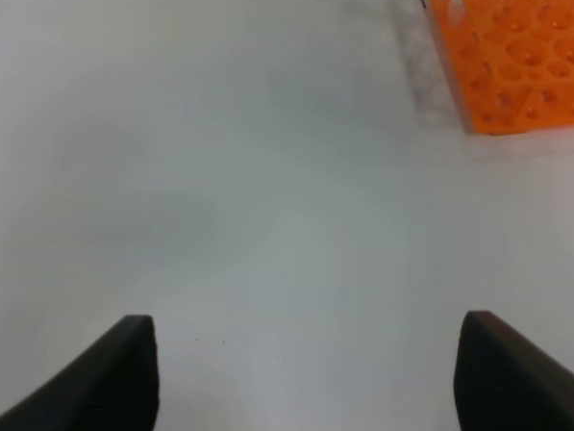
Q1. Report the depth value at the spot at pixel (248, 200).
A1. approx. 41 centimetres

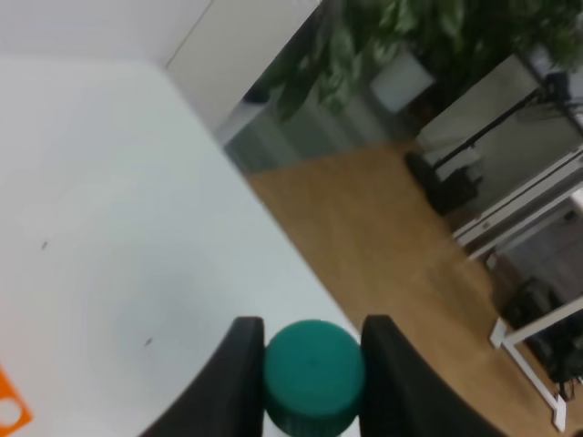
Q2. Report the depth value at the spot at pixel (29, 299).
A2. approx. 38 centimetres

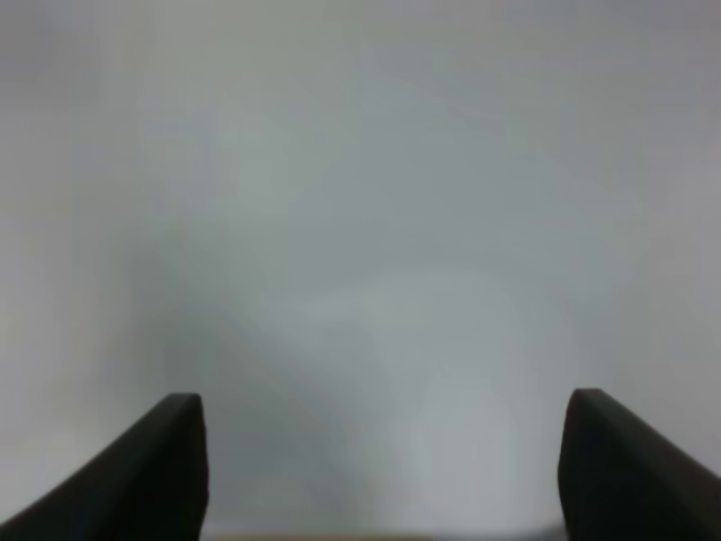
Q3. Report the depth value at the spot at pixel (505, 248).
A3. approx. 25 centimetres

